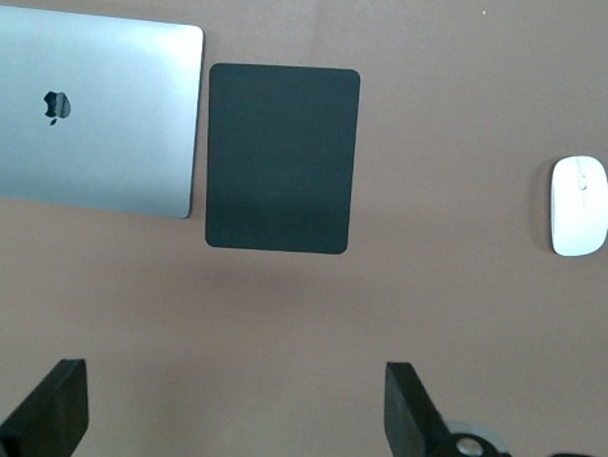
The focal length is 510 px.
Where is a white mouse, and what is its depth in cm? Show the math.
Pixel: (579, 176)
Edges: (579, 156), (579, 255)
Apparent span = 255 - 156 = 99 px
Real span ~ 11.0 cm
Depth = focal length * real span / apparent span = 510 * 11.0 / 99 = 56.7 cm
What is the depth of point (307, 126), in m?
0.555
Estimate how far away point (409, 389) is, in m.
0.128
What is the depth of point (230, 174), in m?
0.567
